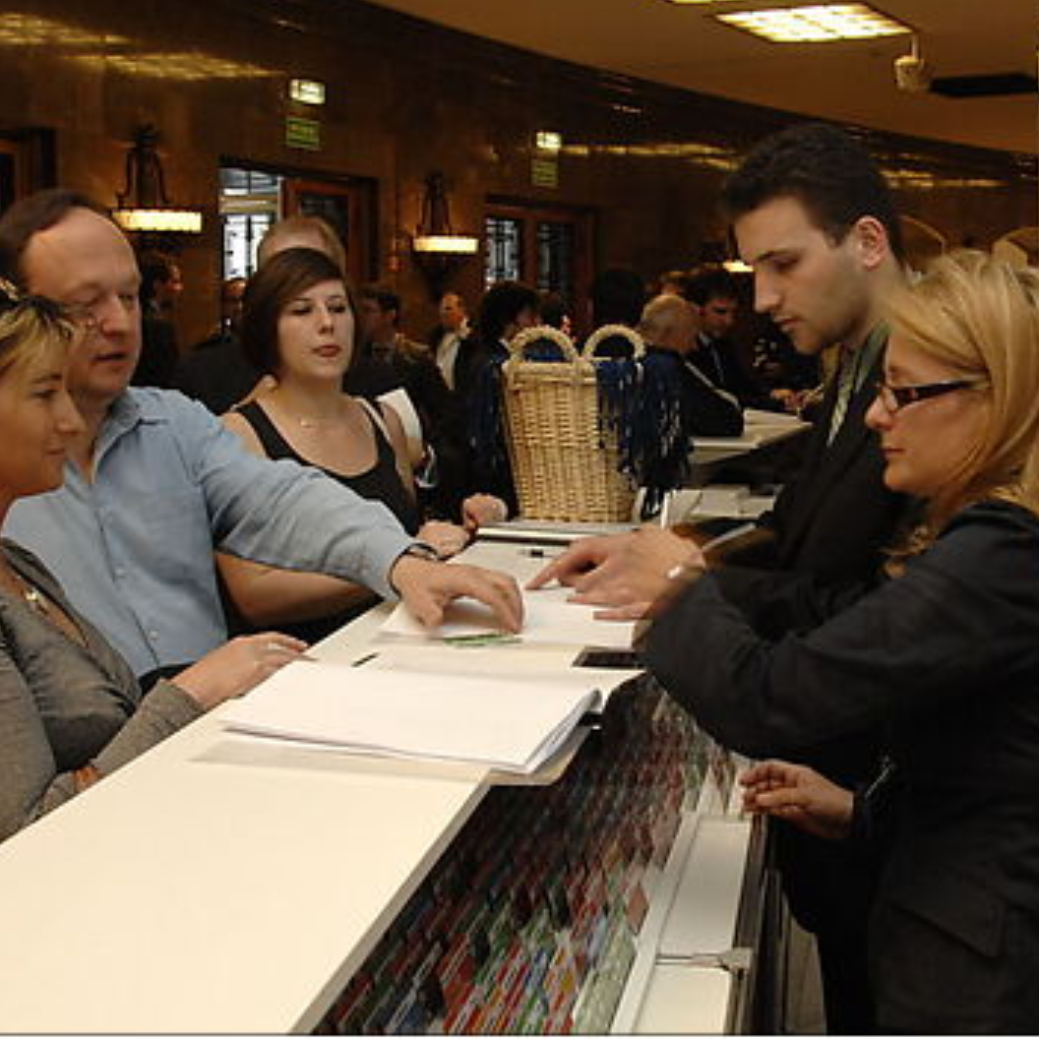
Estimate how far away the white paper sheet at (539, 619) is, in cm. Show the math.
Opposite edges: (388, 614), (635, 624)
Actual size ≈ 32.0 cm
Size in the image = √((635 - 388)² + (624 - 614)²) = 247 px
Focal length ≈ 1540 px
Depth = focal length × actual size / size in the image = 1540 × 32.0 / 247 = 199.5 cm
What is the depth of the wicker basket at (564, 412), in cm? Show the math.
Opposite edges: (553, 328), (553, 523)
Actual size ≈ 35.5 cm
Size in the image = 523 - 328 = 195 px
Depth = focal length × actual size / size in the image = 1540 × 35.5 / 195 = 280.4 cm
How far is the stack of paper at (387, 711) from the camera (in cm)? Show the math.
Opposite edges: (223, 706), (568, 735)
Actual size ≈ 33.2 cm
Size in the image = √((568 - 223)² + (735 - 706)²) = 346 px
Depth = focal length × actual size / size in the image = 1540 × 33.2 / 346 = 147.8 cm
